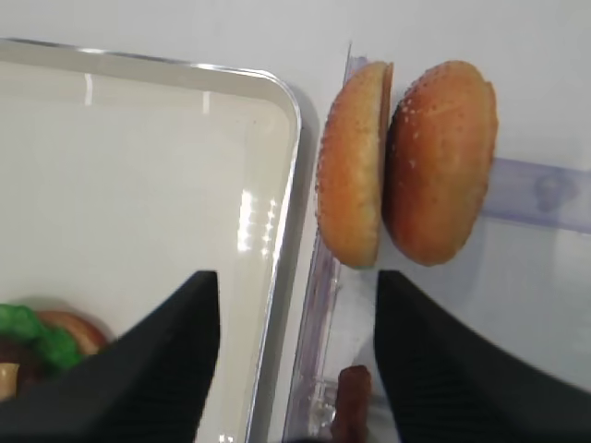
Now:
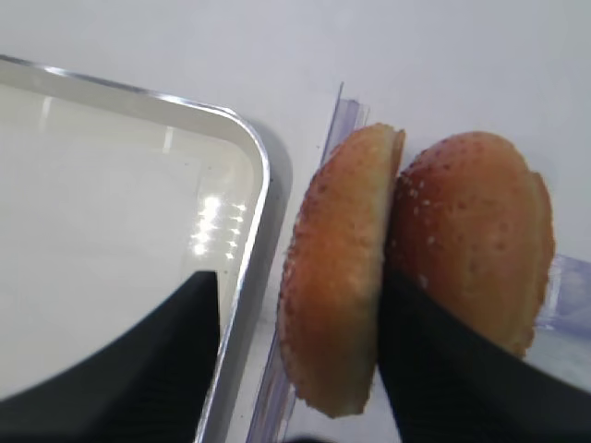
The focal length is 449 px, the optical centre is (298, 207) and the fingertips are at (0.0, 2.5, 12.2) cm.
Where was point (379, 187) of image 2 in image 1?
[374, 95]
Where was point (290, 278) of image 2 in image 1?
[321, 168]
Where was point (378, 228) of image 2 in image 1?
[375, 120]
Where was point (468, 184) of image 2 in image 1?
[438, 93]
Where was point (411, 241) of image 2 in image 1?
[403, 140]
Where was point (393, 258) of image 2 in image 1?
[393, 156]
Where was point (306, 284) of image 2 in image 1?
[331, 167]
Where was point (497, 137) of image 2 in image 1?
[462, 62]
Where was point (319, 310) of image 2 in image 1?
[341, 180]
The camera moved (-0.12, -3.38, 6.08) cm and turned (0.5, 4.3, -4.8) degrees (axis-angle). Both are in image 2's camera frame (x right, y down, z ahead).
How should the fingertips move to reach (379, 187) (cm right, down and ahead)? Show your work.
In image 1: (374, 95)
Lens distortion: small
Corrected for the turn = (374, 95) rotated by (-0.5, -4.3, 4.8) degrees = (348, 106)
Parallax in y = 106 - 187 = -81 px
Pixels from centre = 106 - 207 = -101 px
Depth = (focal length * move down - pixels from centre * move ahead) / parallax = (449 * (-3.38) - (-101) * 6.08) / (-81) = (-1517.62 - (-614.08)) / (-81) = -903.54 / (-81) = 11.2 cm
Right of the camera = (x - centre x) * depth / focal length = (379 - 298) * 11.2 / 449 = 2.0 cm
Down from the camera = (y - centre y) * depth / focal length = (187 - 207) * 11.2 / 449 = -0.5 cm
From the fingertips = (right, down, depth) - fingertips = (2.0, -0.5, 11.2) - (0.0, 2.5, 12.2) = (2.0, -3.0, -1.0) cm
Between the fingers? no
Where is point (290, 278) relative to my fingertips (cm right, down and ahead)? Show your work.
In image 1: (321, 168)
Lens distortion: small
Corrected for the turn = (321, 168) rotated by (-0.5, -4.3, 4.8) degrees = (290, 173)
Parallax in y = 173 - 278 = -105 px
Pixels from centre = 173 - 207 = -34 px
Depth = (focal length * move down - pixels from centre * move ahead) / parallax = (449 * (-3.38) - (-34) * 6.08) / (-105) = (-1517.62 - (-206.72)) / (-105) = -1310.9 / (-105) = 12.5 cm
Right of the camera = (x - centre x) * depth / focal length = (290 - 298) * 12.5 / 449 = -0.2 cm
Down from the camera = (y - centre y) * depth / focal length = (278 - 207) * 12.5 / 449 = 2.0 cm
From the fingertips = (right, down, depth) - fingertips = (-0.2, 2.0, 12.5) - (0.0, 2.5, 12.2) = (-0.2, -0.5, 0.3) cm
Between the fingers? yes
